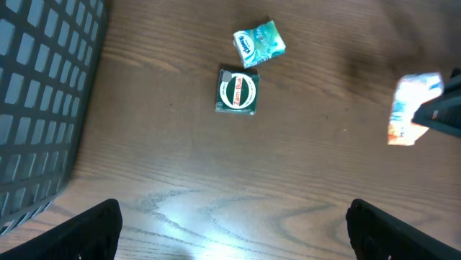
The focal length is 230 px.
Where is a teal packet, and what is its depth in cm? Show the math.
Location: (258, 42)
Opposite edges: (238, 51), (279, 35)
Size in the image = √((279 − 238)² + (51 − 35)²) = 44 px
Physical size ≈ 6.9 cm
Distance = focal length × physical size ÷ size in the image = 230 × 6.9 ÷ 44 = 36.1 cm
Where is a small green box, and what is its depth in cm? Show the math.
Location: (239, 83)
Opposite edges: (235, 113), (240, 72)
Size in the image = √((240 − 235)² + (113 − 72)²) = 41 px
Physical size ≈ 6.3 cm
Distance = focal length × physical size ÷ size in the image = 230 × 6.3 ÷ 41 = 35.3 cm
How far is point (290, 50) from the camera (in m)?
0.40
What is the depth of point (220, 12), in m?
0.39
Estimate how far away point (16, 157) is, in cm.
21.8
